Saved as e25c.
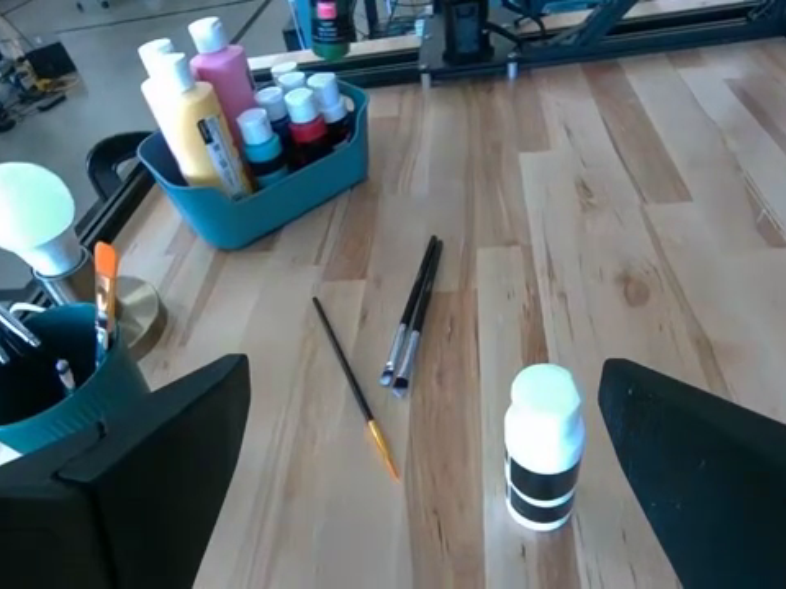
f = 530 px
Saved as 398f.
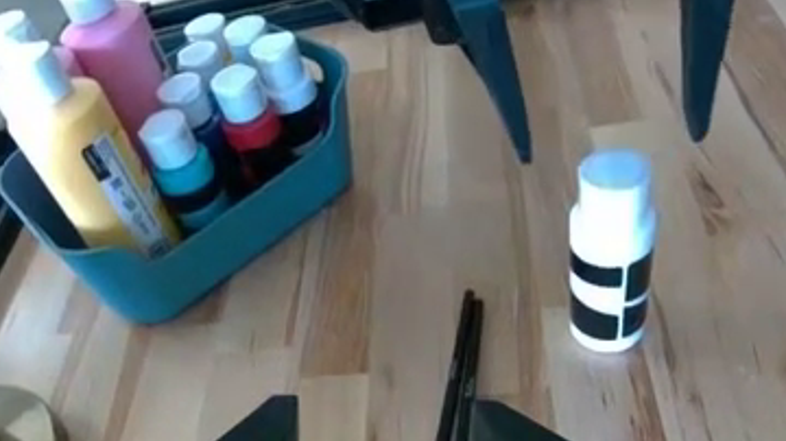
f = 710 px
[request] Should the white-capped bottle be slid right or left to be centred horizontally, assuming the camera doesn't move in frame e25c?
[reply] left
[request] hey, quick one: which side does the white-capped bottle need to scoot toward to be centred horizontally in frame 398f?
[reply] left
